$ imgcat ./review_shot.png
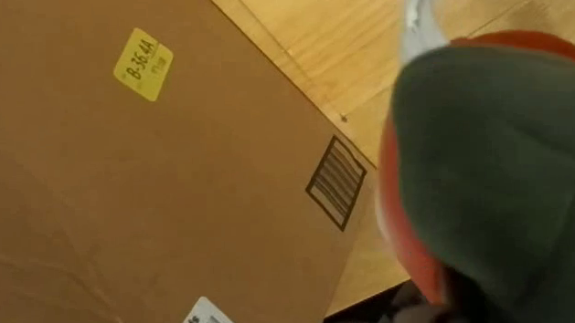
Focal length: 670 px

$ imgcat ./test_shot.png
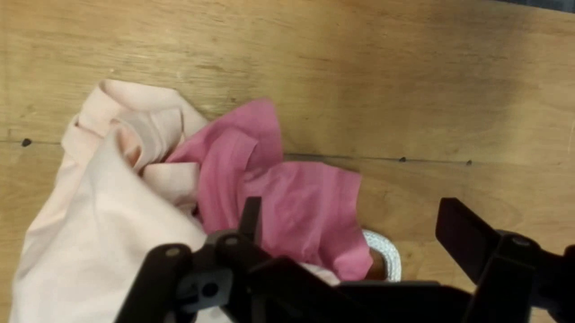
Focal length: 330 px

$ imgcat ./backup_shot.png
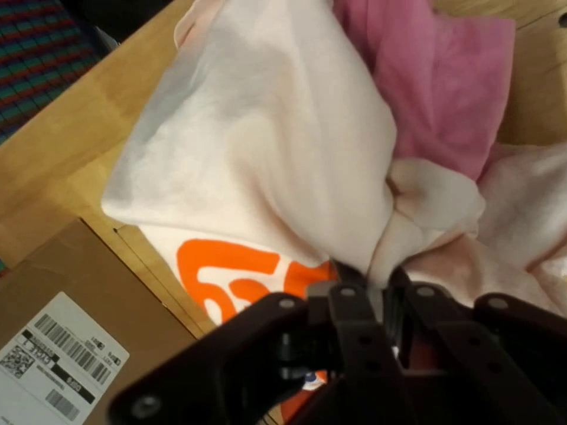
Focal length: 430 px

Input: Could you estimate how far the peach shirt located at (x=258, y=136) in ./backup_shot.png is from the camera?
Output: about 0.156 metres
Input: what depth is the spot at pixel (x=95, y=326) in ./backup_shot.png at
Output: about 0.465 metres
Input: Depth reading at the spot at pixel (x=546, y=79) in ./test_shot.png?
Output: about 0.307 metres
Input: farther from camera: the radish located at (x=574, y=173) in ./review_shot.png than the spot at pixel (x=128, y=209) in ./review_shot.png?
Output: no
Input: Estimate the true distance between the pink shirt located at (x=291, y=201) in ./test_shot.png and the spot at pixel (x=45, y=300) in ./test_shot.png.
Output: about 0.165 metres
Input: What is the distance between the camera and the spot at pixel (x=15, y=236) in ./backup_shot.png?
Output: about 0.573 metres
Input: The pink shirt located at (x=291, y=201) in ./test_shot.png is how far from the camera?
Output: about 0.256 metres
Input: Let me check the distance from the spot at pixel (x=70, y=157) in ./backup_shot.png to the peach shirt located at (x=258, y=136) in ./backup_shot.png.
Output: about 0.384 metres
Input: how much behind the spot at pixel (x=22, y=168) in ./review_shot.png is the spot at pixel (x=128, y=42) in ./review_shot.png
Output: about 0.089 metres
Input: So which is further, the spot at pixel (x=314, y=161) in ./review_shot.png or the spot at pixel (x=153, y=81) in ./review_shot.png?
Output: the spot at pixel (x=314, y=161) in ./review_shot.png
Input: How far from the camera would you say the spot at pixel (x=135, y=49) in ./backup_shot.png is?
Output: about 0.379 metres
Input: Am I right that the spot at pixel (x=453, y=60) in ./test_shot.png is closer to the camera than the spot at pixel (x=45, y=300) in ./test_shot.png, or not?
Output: no
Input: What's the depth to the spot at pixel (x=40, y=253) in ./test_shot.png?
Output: about 0.206 metres
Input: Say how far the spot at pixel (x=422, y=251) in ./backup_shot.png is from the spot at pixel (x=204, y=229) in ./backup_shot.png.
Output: about 0.083 metres
